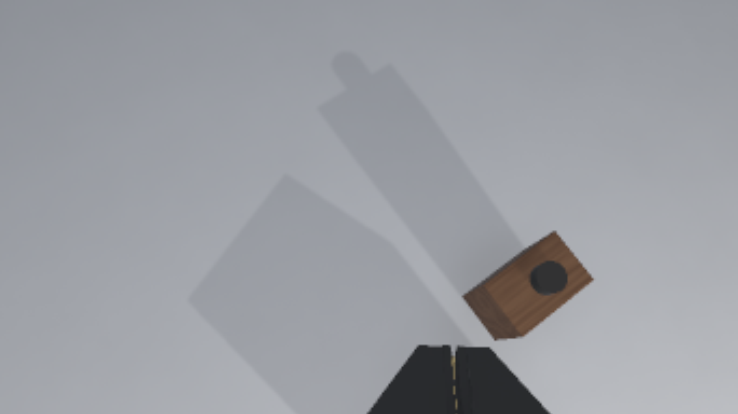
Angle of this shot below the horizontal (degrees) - 73°
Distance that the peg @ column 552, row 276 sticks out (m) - 0.012 m
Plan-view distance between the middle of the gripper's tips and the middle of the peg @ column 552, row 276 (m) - 0.115 m
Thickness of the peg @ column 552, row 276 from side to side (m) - 0.021 m
